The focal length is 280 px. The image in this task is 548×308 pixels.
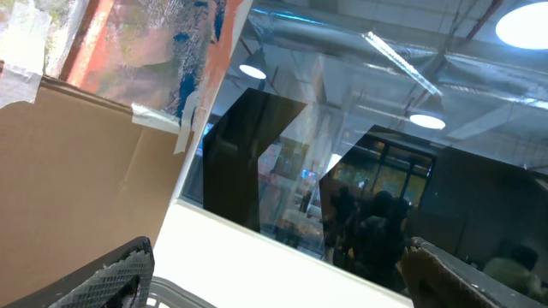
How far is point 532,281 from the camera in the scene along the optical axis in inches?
27.21

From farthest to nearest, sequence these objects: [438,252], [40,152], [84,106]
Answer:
[84,106] > [40,152] > [438,252]

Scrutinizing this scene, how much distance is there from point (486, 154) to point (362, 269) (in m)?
0.462

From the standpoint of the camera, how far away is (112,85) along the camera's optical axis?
0.566m

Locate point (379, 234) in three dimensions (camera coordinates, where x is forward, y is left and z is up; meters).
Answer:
(0.777, -0.291, -0.226)

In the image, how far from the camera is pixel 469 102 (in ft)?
2.537

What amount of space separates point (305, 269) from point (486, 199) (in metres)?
0.523

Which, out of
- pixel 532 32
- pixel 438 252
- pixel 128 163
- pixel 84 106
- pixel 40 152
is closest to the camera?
pixel 438 252

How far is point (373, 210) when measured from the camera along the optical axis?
31.05 inches

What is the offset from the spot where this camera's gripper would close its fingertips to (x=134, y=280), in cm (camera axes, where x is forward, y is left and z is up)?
(-1.1, 4.2, -0.5)

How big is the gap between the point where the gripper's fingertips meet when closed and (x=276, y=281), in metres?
0.770

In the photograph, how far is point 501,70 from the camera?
76.7cm

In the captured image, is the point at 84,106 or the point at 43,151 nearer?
the point at 43,151

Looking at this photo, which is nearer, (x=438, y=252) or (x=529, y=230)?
(x=438, y=252)

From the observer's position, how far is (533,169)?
2.368ft

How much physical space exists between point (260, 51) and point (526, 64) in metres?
0.766

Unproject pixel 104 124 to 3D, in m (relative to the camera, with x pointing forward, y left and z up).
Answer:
(0.576, 0.359, 0.062)

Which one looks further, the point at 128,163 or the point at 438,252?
the point at 128,163

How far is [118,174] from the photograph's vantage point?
2.147 feet

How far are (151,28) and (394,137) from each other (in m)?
0.686

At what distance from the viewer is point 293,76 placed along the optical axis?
895mm

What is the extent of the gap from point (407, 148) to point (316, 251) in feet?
1.301

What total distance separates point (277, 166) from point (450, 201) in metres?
0.493

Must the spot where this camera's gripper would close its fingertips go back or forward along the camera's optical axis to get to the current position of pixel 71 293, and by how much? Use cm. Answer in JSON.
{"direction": "back", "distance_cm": 3.5}

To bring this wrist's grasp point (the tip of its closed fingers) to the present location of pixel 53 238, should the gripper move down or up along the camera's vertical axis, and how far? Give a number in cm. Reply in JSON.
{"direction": "down", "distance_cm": 13.4}

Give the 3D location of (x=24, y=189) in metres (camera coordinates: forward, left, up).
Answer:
(0.470, 0.430, -0.060)

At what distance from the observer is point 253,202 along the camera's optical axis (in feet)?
2.863
